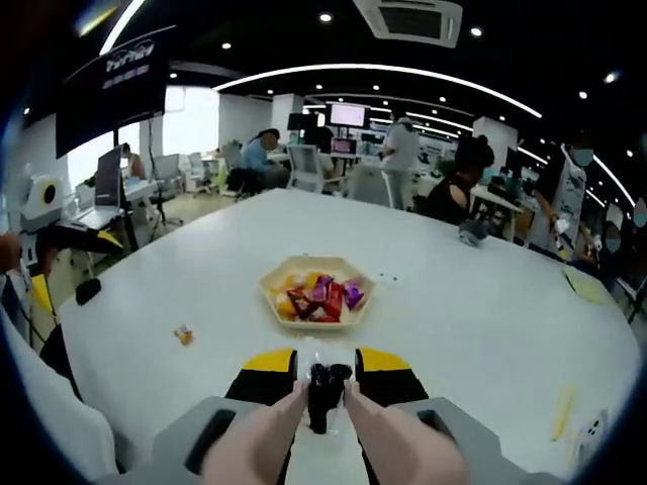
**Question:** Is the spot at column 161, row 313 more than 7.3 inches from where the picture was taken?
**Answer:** yes

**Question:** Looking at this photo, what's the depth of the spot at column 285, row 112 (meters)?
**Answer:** ~5.249 meters

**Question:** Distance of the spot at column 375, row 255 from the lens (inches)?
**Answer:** ~22.5 inches

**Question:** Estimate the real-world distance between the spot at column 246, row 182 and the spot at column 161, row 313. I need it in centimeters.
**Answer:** ~221.1 centimeters

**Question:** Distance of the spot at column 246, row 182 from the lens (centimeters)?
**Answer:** ~223.3 centimeters

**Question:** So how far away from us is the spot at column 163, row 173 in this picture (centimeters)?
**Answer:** ~202.9 centimeters

